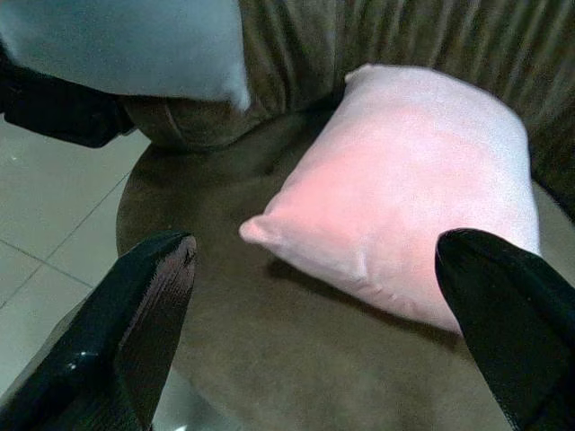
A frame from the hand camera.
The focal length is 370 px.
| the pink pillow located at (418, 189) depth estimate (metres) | 0.322 |
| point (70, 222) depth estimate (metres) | 0.923 |
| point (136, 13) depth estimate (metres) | 0.311 |
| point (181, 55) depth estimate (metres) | 0.350 |
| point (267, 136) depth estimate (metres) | 0.589 |
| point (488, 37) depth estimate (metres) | 0.515 |
